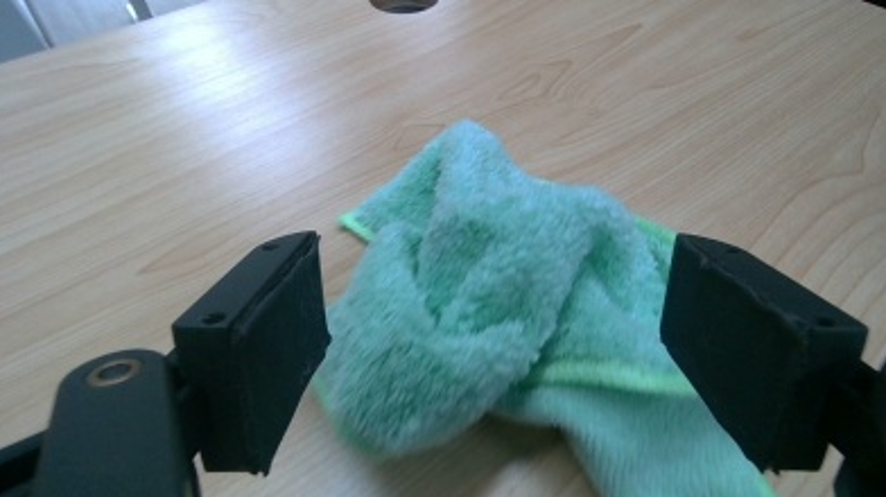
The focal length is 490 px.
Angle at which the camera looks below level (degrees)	51
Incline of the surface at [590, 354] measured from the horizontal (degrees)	32
